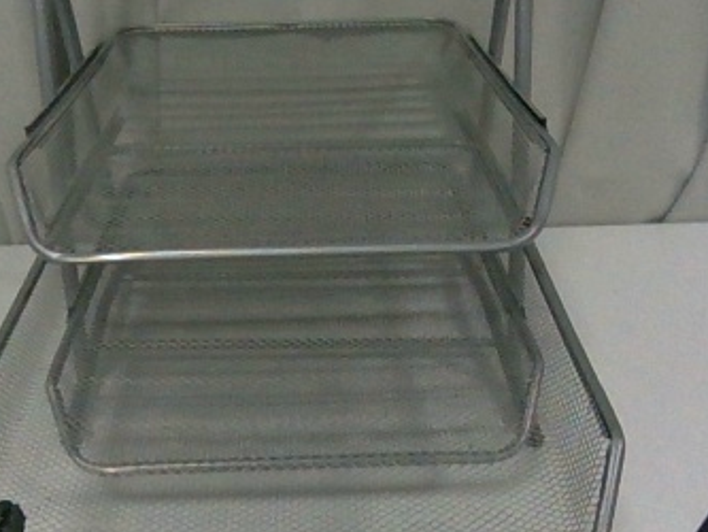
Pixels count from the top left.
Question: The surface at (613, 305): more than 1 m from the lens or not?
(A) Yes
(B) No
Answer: B

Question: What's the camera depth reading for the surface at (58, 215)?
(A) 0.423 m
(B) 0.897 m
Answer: A

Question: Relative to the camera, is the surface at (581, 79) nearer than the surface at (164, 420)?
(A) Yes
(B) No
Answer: B

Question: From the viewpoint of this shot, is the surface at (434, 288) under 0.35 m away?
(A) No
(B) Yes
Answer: A

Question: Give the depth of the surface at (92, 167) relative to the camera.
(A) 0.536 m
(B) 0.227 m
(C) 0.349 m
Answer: A

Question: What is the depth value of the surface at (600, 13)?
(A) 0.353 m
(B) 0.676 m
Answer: B

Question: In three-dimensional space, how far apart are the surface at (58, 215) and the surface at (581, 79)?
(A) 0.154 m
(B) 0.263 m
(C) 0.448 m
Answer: C

